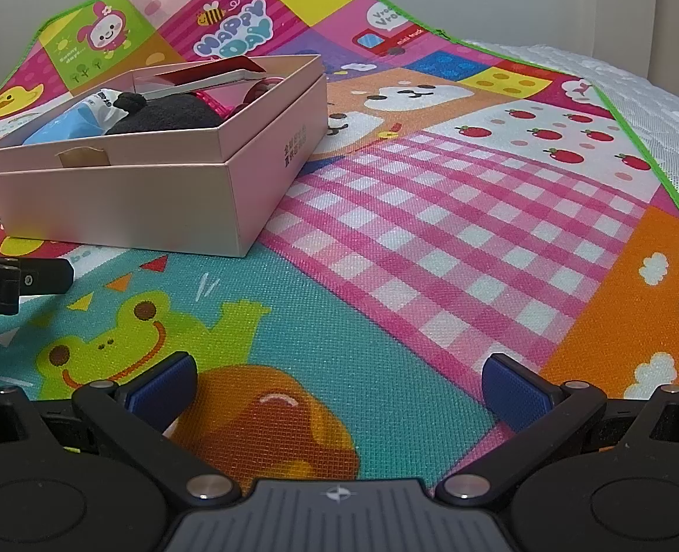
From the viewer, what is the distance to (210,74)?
27.6 cm

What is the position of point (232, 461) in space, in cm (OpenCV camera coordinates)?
(-3.2, 5.7, 12.2)

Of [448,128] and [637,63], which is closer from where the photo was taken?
[448,128]

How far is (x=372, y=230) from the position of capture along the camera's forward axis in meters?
0.226

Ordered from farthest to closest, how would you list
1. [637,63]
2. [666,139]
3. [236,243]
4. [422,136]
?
[637,63]
[666,139]
[422,136]
[236,243]

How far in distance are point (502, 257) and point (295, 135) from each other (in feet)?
0.485

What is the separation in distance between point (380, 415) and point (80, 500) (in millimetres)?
102

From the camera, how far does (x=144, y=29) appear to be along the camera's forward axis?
635 millimetres

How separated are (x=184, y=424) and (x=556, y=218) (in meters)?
0.213

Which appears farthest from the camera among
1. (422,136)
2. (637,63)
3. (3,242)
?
(637,63)

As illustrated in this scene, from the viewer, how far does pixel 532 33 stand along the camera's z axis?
1.033 meters

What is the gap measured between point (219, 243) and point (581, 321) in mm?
170

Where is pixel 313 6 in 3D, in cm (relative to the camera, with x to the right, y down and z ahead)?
(-4.5, -46.1, 64.8)

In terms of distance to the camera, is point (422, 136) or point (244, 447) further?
point (422, 136)

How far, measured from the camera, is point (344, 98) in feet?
1.443

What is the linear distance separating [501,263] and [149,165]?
6.85 inches

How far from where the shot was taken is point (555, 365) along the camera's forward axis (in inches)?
5.74

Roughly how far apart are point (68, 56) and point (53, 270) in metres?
0.714

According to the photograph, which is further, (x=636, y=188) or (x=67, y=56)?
(x=67, y=56)

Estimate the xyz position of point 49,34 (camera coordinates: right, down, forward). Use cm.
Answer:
(-59.1, -48.0, 64.1)

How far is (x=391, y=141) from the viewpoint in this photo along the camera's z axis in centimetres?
32.9

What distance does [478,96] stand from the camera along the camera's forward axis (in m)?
0.449

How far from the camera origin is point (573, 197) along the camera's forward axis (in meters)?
0.241
